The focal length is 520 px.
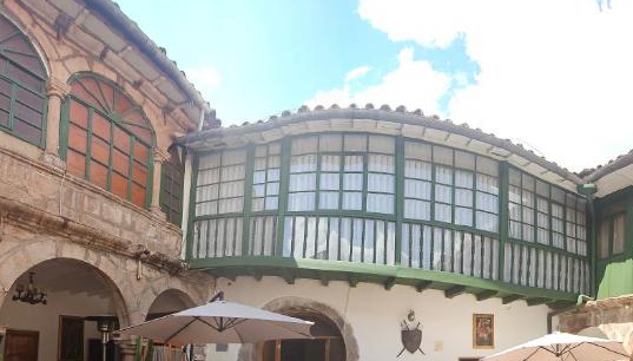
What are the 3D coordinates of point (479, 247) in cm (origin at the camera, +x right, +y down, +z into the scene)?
(321, 131, 987)

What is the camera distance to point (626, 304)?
30.4 feet

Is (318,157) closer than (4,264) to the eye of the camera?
No

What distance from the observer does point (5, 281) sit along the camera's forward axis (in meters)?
6.71

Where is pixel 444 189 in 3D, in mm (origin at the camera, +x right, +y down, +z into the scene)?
(2538, 180, 10033)

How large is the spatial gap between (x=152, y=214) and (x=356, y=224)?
3537mm

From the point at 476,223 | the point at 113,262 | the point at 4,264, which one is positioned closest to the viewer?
the point at 4,264

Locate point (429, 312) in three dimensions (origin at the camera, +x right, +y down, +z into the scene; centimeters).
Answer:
(226, 262, 1002)

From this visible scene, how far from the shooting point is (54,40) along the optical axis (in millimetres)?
8286

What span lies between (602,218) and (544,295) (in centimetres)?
251

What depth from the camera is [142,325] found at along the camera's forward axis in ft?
22.4

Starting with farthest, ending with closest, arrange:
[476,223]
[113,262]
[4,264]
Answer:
1. [476,223]
2. [113,262]
3. [4,264]

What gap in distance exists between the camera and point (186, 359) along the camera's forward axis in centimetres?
1085

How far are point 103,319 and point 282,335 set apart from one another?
672cm

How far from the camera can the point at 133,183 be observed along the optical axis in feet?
31.1

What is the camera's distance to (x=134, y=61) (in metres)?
9.33

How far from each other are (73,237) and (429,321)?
6.22 metres

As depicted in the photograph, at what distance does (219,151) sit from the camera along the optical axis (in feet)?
35.7

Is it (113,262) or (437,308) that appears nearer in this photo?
(113,262)

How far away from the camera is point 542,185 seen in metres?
10.8

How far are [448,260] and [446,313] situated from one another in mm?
1255

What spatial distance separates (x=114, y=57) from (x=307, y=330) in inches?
209

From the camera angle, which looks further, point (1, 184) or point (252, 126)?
point (252, 126)
